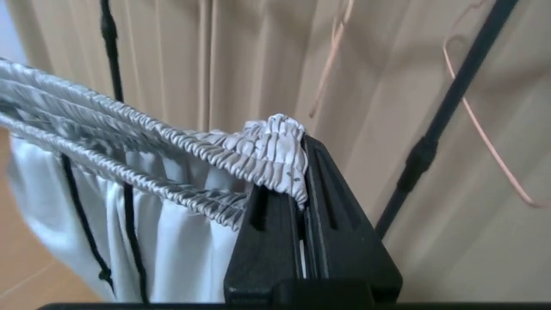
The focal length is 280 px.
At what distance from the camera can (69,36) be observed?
1.06 metres

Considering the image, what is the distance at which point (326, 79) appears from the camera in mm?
665

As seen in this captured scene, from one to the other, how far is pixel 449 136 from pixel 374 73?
218 mm

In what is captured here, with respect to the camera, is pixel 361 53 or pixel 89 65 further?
pixel 89 65

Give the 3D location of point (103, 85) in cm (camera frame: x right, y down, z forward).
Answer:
(-65.8, -27.1, 107.5)

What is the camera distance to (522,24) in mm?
484

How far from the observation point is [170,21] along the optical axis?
2.540ft

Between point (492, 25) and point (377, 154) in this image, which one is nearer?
point (492, 25)

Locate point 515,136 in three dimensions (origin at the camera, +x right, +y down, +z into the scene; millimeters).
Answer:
(495, -40, 571)

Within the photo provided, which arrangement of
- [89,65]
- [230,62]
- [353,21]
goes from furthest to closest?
[89,65] > [230,62] > [353,21]

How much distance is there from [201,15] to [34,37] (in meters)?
0.88

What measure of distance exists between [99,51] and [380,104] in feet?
3.18

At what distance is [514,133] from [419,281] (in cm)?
55.3

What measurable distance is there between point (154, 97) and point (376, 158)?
31.83 inches

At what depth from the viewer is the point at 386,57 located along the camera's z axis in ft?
1.96

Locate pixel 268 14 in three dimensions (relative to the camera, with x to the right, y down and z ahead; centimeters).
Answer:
(-1.5, -34.5, 68.1)

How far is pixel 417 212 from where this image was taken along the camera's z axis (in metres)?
0.76

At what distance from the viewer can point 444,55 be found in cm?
54.7

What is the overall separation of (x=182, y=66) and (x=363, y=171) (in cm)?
62.1

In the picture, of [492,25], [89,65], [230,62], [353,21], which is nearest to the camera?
[492,25]

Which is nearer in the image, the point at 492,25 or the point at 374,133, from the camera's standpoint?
the point at 492,25

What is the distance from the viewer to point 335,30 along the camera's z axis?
0.61 meters

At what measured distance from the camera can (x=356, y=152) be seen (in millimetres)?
740
